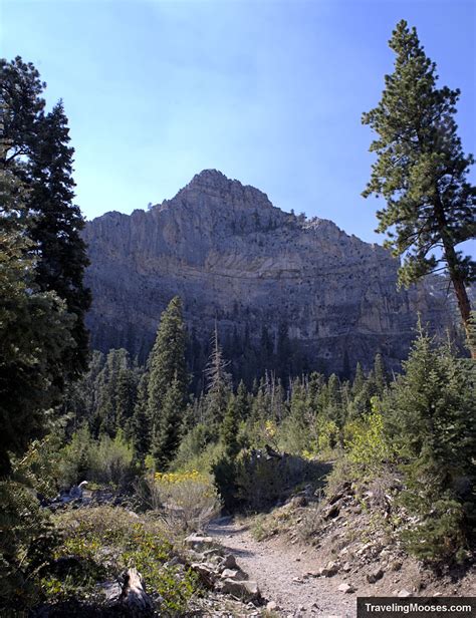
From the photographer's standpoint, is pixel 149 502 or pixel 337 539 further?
pixel 149 502

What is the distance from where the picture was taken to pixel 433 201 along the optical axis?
394 inches

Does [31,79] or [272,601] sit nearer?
[272,601]

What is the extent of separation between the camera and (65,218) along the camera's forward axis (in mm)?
11625

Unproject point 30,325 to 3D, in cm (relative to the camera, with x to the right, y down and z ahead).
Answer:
(-183, 15, 389)

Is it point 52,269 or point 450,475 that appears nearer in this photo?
point 450,475

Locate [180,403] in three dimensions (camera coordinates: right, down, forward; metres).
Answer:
(-3.78, 6.21, 28.95)

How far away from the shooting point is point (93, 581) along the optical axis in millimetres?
5137

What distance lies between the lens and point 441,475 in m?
6.04

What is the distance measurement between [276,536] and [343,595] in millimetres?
4792

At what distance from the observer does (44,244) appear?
36.1 feet

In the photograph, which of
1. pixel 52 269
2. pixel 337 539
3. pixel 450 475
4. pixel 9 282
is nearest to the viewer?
pixel 9 282

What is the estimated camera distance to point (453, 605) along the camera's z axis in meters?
5.38

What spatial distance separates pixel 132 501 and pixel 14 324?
9431mm

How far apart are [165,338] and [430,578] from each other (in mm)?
30267

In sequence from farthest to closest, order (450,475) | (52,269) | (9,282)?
(52,269)
(450,475)
(9,282)

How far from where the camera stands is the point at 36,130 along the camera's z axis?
1221cm

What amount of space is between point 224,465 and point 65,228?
398 inches

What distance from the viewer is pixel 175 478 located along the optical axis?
12.2m

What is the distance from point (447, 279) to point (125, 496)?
1030 cm

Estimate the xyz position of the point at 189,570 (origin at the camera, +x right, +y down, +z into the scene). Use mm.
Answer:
(-692, 3716, 6281)

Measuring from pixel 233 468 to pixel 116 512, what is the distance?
914 centimetres

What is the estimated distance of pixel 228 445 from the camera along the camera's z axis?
65.3 feet
